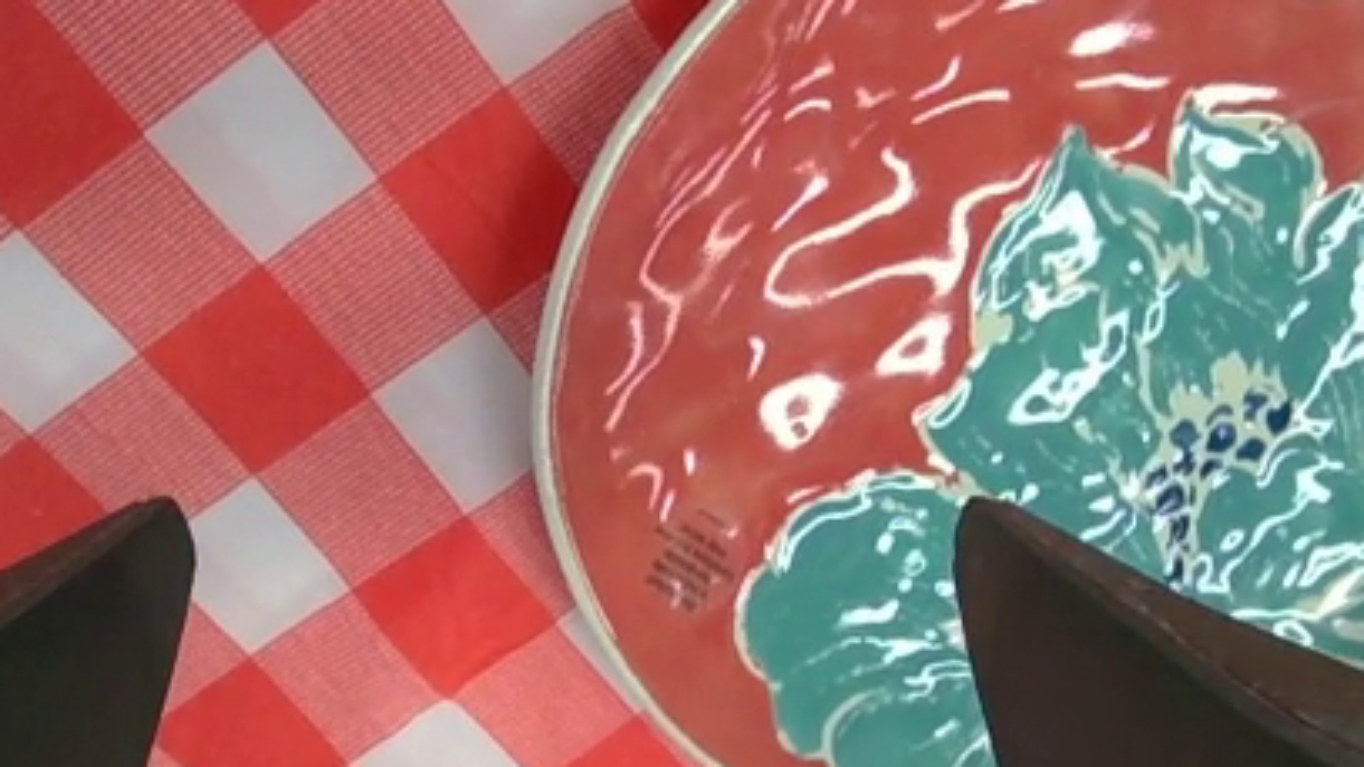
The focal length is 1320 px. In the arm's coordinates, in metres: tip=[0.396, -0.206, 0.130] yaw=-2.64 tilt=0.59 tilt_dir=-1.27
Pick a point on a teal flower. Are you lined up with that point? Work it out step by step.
Teal flower: at (1261, 380)
Spot straight below the gripper: (496, 292)
Error right in the image ≈ 0.162 m
Error up in the image ≈ -0.023 m
Image right, in the arm's axes = (cos(yaw), sin(yaw)) = (cos(-2.64), sin(-2.64)) = (-0.877, -0.481)
Image up, in the arm's axes = (-sin(yaw), cos(yaw)) = (0.481, -0.877)
Move = error right · image right + error up · image up = 0.162 · (-0.877, -0.481) + (-0.023) · (0.481, -0.877) = (-0.153, -0.058) m
Target = tip + move = (0.396, -0.206) + (-0.153, -0.058) = (0.243, -0.264) m
Length of the move = √((-0.153)² + (-0.058)²) = 0.164 m
Lined up (within 0.02 m)? 0.164 ≥ 0.02, so no
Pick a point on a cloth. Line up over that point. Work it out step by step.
Cloth: at (108, 112)
Spot straight below the gripper: (496, 292)
Error right in the image ≈ -0.068 m
Error up in the image ≈ 0.036 m
Image right, in the arm's axes = (cos(yaw), sin(yaw)) = (cos(-2.64), sin(-2.64)) = (-0.877, -0.481)
Image up, in the arm's axes = (-sin(yaw), cos(yaw)) = (0.481, -0.877)
Move = error right · image right + error up · image up = -0.068 · (-0.877, -0.481) + 0.036 · (0.481, -0.877) = (0.077, 0.001) m
Target = tip + move = (0.396, -0.206) + (0.077, 0.001) = (0.473, -0.205) m
Length of the move = √(0.077² + 0.001²) = 0.077 m
Already lined up (within 0.02 m)? 0.077 ≥ 0.02, so no
